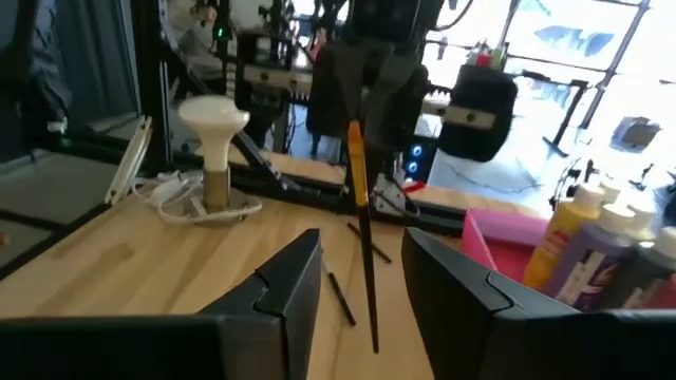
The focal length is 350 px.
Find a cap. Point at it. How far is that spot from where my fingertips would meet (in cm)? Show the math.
Where the fingertips would meet: at (369, 245), depth ≈ 10.9 cm
Cap: at (614, 221), depth ≈ 36.8 cm
Ahead = object depth − fingertip depth = 36.8 − 10.9 = 25.9 cm
Right of the fingertips ≈ 29.1 cm
Down from the fingertips ≈ 1.9 cm
Straight-line distance = √(ahead² + right² + down²) = √(25.9² + 29.1² + 1.9²) = 39.0 cm
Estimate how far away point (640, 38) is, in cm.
343.8
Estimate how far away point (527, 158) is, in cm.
352.9
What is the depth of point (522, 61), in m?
3.77
